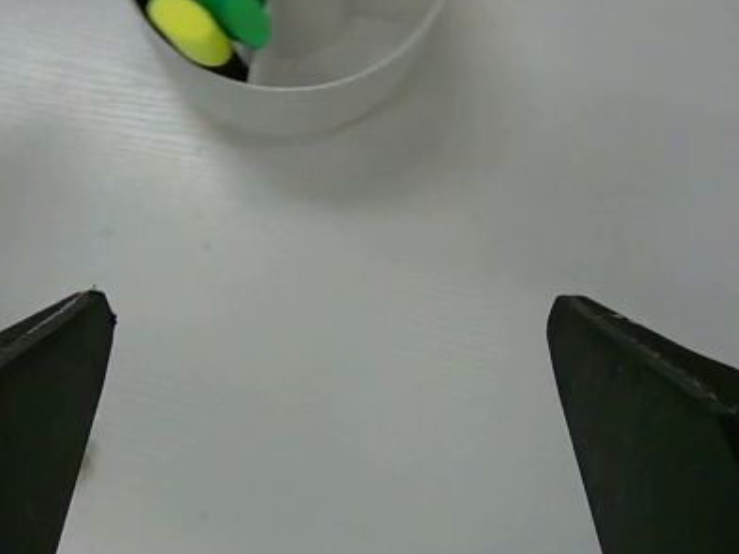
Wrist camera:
Estimate how far from the lens the point at (476, 10) is.
(A) 282mm
(B) 406mm
B
Work out how far the point at (72, 232) is from the camera's viewpoint.
(A) 372mm
(B) 193mm
A
Give an estimate of the distance between the point at (93, 225) and the point at (432, 119).
(A) 379mm
(B) 540mm
(C) 187mm
(D) 266mm
C
